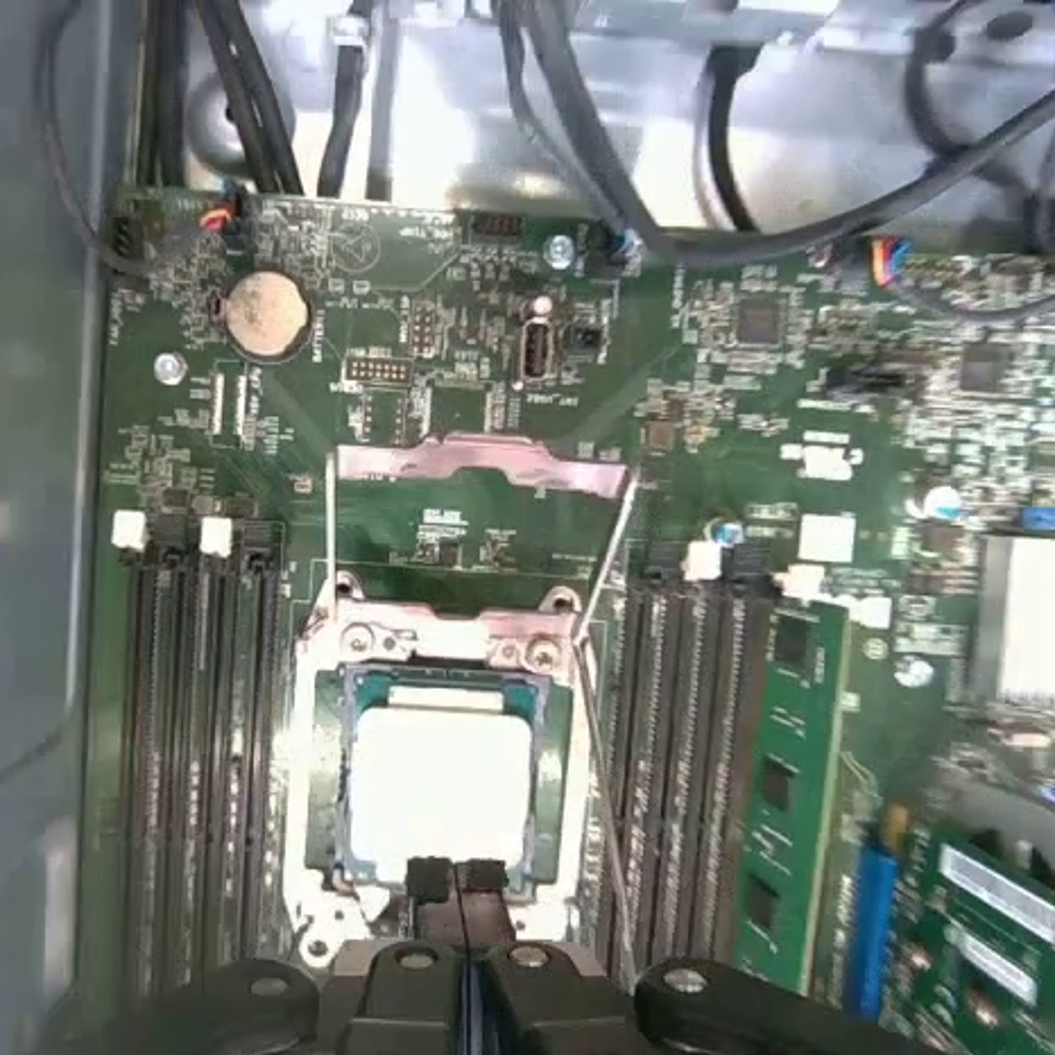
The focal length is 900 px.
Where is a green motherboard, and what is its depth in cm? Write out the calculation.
Pixel: (390, 424)
Edges: (94, 603), (974, 632)
Apparent size = √((974 − 94)² + (632 − 603)²) = 880 px
Actual size ≈ 22.6 cm
Depth = focal length × actual size ÷ apparent size = 900 × 22.6 ÷ 880 = 23.1 cm
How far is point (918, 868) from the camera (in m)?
0.21
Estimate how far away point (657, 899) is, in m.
0.23
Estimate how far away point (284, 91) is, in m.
0.24
